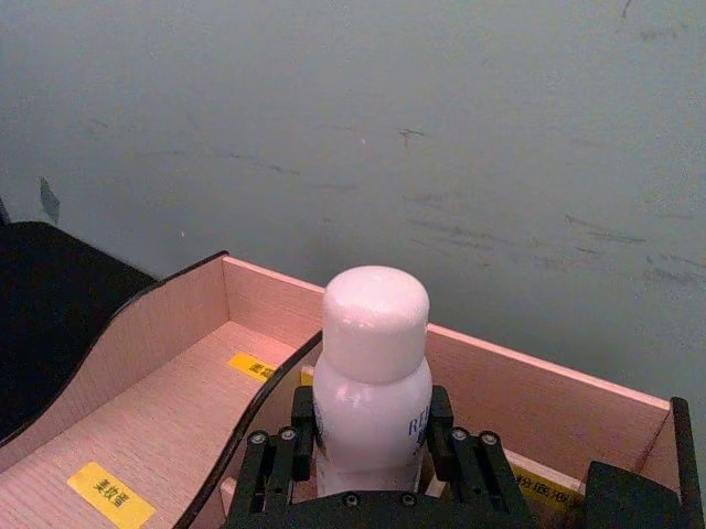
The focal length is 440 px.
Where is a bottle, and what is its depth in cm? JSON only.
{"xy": [371, 375], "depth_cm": 12.7}
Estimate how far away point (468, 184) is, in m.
0.27
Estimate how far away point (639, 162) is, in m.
0.21
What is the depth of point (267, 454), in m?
0.13
